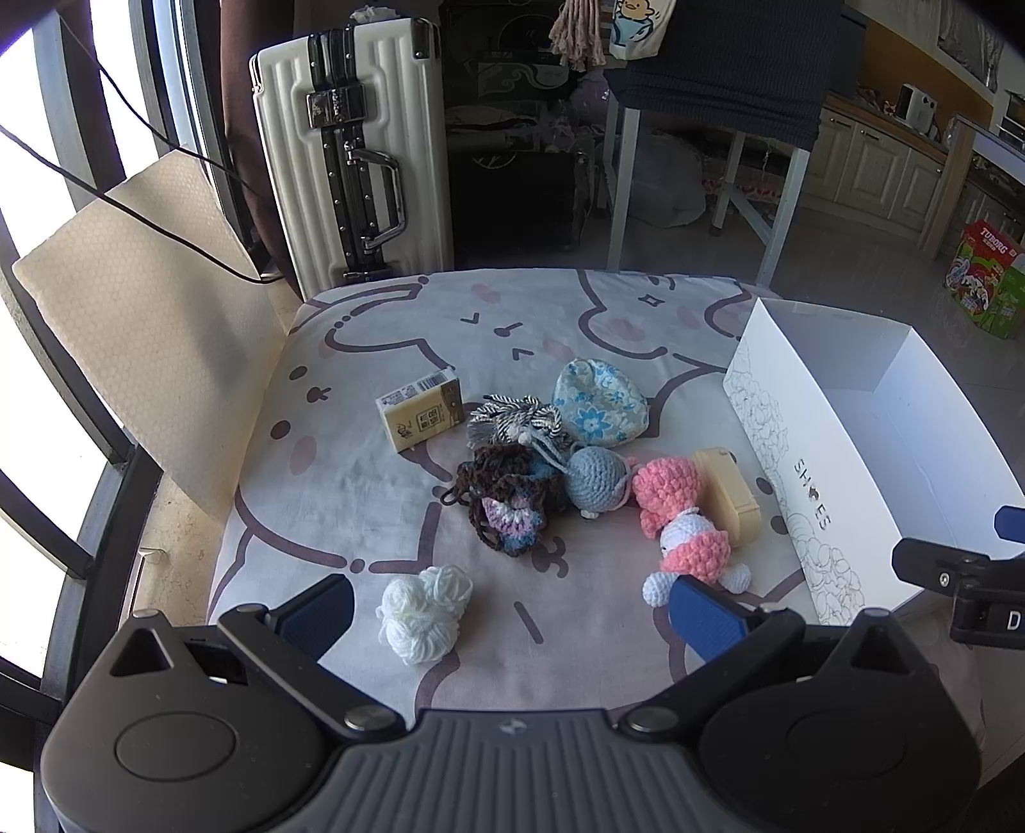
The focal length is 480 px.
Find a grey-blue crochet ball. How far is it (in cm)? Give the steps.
Pixel: (597, 477)
Edge pixels: (582, 448), (614, 510)
Apparent size = √((614 - 582)² + (510 - 448)²) = 70 px
True size ≈ 5.4 cm
Distance = focal length · true size / apparent size = 480 · 5.4 / 70 = 37.0 cm
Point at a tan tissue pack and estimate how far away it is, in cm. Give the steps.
Pixel: (419, 409)
Edge pixels: (386, 426), (460, 391)
Apparent size = √((460 - 386)² + (426 - 391)²) = 82 px
True size ≈ 7.4 cm
Distance = focal length · true size / apparent size = 480 · 7.4 / 82 = 43.3 cm
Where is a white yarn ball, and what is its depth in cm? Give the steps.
Pixel: (425, 612)
Edge pixels: (381, 598), (458, 624)
Apparent size = √((458 - 381)² + (624 - 598)²) = 81 px
True size ≈ 5.5 cm
Distance = focal length · true size / apparent size = 480 · 5.5 / 81 = 32.6 cm
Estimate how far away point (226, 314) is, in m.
0.453
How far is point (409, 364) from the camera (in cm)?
51.3
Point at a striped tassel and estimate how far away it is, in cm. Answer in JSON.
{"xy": [512, 417], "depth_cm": 41.2}
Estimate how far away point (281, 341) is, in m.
0.574
